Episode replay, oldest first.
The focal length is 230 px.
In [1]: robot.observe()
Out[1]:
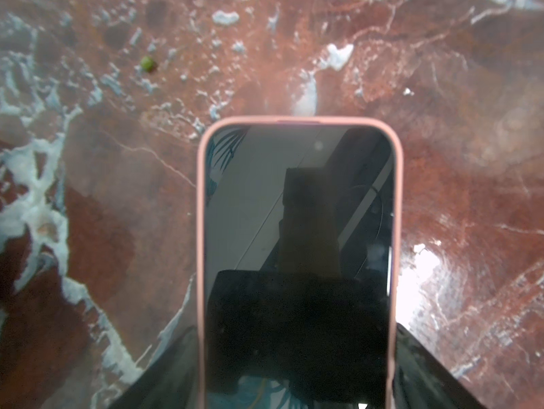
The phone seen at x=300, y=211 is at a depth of 89 millimeters.
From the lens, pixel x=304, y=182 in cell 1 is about 88 millimeters away.
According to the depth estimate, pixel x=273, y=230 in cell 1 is 91 millimeters from the camera.
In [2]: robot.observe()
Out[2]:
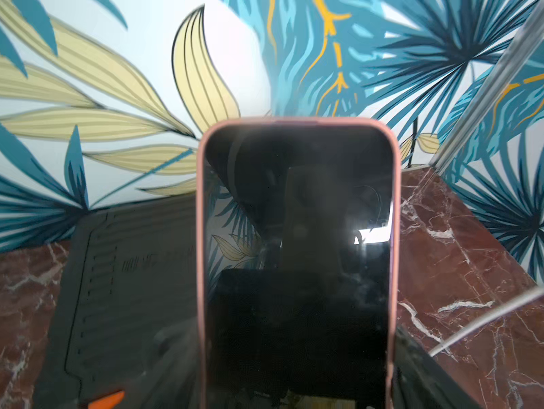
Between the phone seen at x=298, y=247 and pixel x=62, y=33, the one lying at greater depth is pixel x=62, y=33.
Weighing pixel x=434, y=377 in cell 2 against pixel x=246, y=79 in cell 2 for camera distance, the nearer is pixel x=434, y=377 in cell 2.
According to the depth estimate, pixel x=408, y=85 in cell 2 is 450 millimeters from the camera.
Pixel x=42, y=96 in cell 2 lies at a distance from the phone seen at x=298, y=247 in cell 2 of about 406 millimeters.
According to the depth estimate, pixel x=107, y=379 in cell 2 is 289 millimeters from the camera.
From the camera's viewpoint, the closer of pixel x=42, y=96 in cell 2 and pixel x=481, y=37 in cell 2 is pixel x=42, y=96 in cell 2.
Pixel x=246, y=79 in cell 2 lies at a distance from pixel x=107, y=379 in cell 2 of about 413 millimeters.
